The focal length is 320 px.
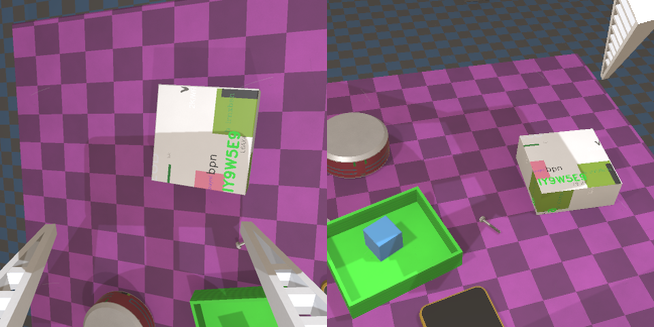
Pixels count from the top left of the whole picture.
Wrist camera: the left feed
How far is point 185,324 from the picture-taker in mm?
382

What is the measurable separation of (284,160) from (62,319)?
36.0 cm

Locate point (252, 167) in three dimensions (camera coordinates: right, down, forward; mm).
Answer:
(90, 4, 333)

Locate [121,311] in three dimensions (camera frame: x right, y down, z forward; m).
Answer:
(-0.048, 0.168, 0.368)

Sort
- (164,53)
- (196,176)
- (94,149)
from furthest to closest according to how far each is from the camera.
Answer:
(94,149) → (164,53) → (196,176)

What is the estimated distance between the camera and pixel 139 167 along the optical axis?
1.226ft

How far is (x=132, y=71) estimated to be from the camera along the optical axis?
1.181 feet

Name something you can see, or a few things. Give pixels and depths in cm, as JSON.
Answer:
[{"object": "box", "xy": [205, 136], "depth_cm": 30.4}]

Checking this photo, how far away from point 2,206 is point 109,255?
3.606ft

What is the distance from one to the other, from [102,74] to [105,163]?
0.343ft

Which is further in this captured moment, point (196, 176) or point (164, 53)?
point (164, 53)

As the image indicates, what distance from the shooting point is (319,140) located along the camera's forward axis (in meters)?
0.310

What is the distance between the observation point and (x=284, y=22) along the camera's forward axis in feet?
1.003

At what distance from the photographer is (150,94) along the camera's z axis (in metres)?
0.357

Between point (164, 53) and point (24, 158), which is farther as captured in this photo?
point (24, 158)

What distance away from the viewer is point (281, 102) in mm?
316

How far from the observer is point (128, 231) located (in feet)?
1.280

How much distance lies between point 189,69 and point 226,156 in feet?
0.341
